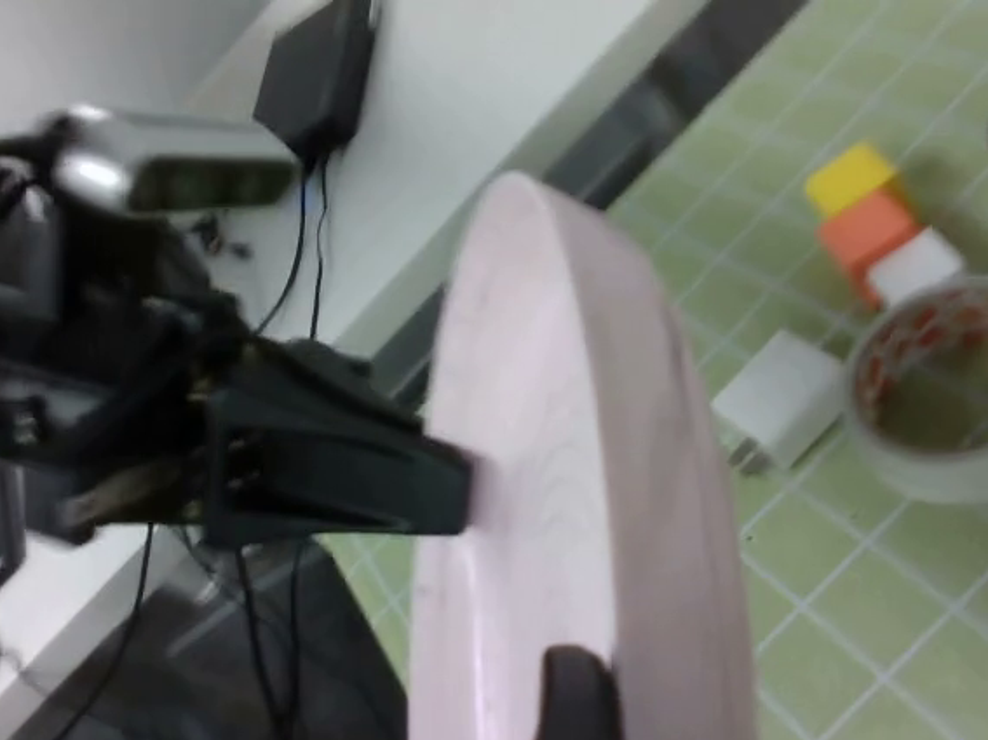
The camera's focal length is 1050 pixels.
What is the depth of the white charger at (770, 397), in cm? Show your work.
Real span: about 4.7 cm
Edges: (741, 370), (816, 441)
Apparent span = sqrt((816 - 741)^2 + (441 - 370)^2) = 103 px
Depth = focal length * real span / apparent span = 1050 * 4.7 / 103 = 47.9 cm
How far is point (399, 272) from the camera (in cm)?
74.6
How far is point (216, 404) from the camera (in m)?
0.281
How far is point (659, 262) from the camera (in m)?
0.619
